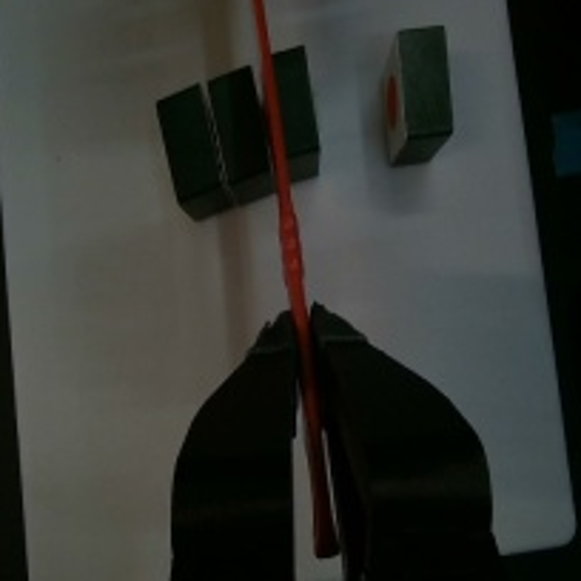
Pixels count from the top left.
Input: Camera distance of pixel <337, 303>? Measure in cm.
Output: 21.8 cm
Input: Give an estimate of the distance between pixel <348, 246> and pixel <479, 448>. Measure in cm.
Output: 14.9 cm
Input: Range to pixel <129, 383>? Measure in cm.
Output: 22.2 cm
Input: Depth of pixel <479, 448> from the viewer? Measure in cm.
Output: 7.5 cm
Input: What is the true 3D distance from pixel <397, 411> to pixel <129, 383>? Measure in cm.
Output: 17.2 cm
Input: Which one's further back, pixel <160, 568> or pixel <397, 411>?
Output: pixel <160, 568>
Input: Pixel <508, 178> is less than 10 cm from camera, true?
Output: no
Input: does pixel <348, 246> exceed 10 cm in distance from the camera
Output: yes
